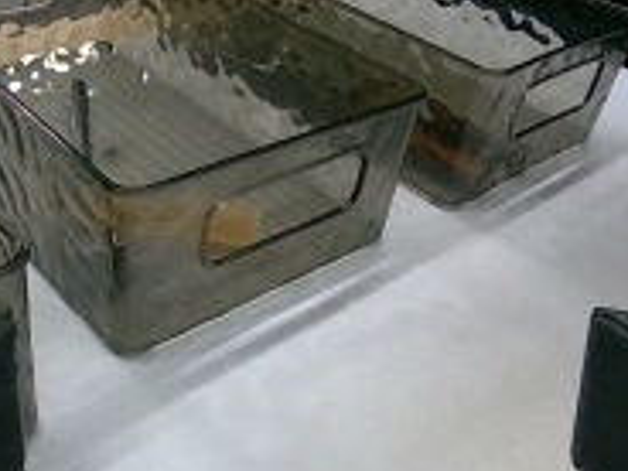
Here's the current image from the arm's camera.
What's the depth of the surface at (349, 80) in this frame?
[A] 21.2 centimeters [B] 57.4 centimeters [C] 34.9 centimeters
[C]

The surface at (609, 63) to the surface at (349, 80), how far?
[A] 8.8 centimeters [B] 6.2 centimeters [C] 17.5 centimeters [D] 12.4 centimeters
[C]

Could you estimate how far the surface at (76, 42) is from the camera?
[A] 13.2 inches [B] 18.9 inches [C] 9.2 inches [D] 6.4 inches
[B]

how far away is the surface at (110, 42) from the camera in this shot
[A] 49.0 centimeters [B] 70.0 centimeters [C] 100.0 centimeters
[A]

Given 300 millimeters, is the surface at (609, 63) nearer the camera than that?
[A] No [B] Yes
[A]

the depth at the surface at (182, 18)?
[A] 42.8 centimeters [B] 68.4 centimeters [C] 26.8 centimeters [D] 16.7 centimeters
[A]

